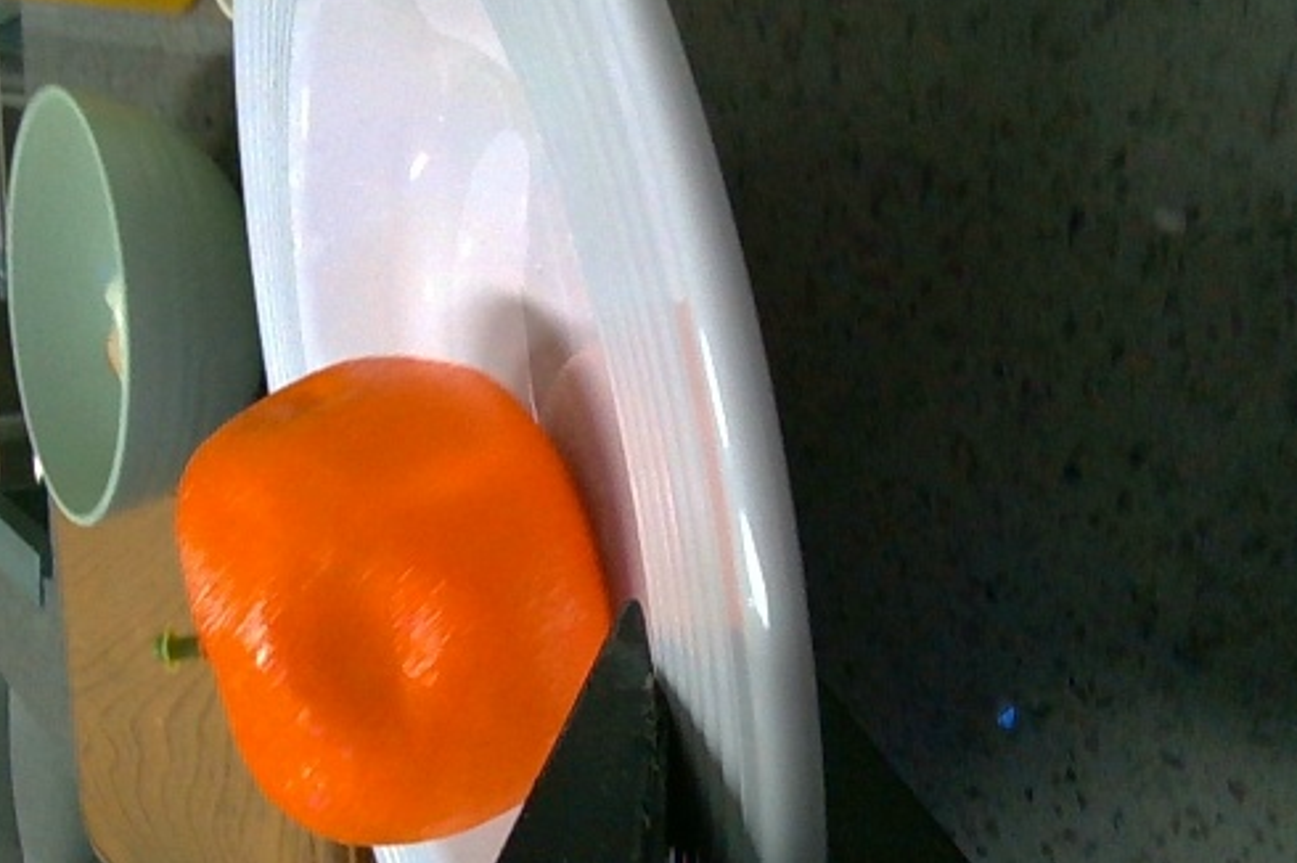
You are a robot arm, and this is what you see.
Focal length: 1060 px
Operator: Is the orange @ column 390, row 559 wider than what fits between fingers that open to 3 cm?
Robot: yes
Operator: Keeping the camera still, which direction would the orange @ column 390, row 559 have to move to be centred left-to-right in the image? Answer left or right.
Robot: right
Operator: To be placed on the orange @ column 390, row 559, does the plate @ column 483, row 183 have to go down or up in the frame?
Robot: down
